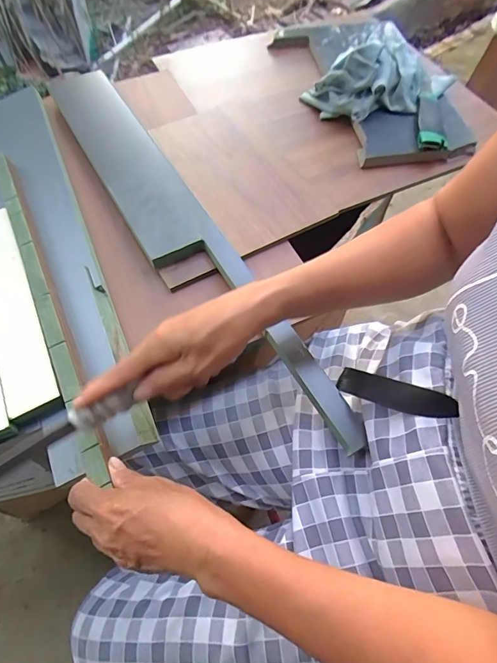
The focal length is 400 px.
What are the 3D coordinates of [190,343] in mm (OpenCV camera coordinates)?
(-43, 9, 294)

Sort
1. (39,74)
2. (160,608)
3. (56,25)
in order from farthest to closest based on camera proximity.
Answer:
(56,25), (39,74), (160,608)

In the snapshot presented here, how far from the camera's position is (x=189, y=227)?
472mm

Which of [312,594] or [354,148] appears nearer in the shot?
[312,594]

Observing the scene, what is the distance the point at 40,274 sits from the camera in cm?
41.9

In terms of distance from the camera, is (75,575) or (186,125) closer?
(186,125)

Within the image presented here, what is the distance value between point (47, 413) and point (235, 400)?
0.618ft

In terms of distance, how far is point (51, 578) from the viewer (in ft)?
2.620

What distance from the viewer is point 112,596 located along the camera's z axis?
409 millimetres

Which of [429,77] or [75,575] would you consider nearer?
[429,77]

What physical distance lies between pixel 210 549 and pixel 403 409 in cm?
17.6

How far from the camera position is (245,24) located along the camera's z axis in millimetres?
2371

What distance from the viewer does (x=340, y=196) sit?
1.810 ft

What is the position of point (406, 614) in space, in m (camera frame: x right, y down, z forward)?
(0.090, 0.161, 0.223)

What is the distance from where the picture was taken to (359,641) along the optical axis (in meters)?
0.217

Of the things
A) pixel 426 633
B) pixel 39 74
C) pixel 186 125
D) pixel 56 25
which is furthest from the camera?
pixel 56 25

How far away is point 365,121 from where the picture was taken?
0.608m

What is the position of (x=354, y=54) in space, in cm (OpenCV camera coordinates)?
(15.7, -41.1, 59.2)

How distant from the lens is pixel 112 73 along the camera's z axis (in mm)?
1988

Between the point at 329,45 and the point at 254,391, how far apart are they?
2.178 ft

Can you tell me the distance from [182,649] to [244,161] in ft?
1.887

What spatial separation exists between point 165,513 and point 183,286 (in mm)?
258

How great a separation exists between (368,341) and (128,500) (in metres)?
0.279
